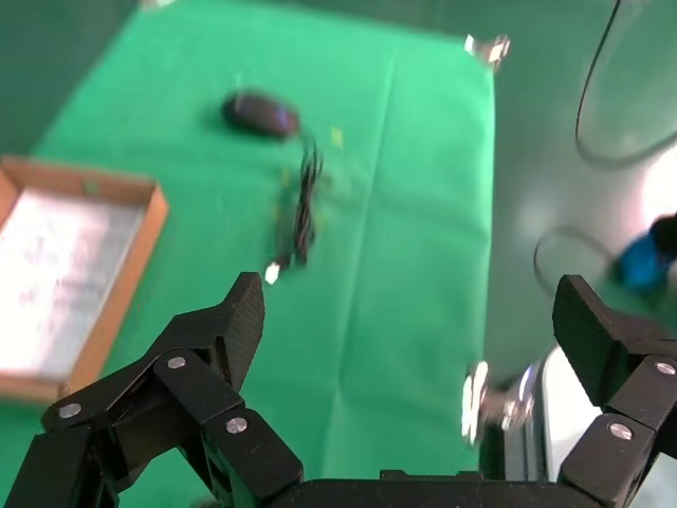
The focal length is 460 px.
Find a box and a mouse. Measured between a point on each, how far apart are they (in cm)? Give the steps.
Box: pixel (38, 221), depth ≈ 50.4 cm
Mouse: pixel (256, 113), depth ≈ 58.4 cm
Gap in the image plane ≈ 26.2 cm
Depth gap = 58.4 - 50.4 = 8.0 cm
Total distance = √(gap in the image plane² + depth gap²) = √(26.2² + 8.0²) = 27.4 cm
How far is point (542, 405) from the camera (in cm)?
45.2
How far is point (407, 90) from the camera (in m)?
0.68
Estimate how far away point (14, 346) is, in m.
0.44
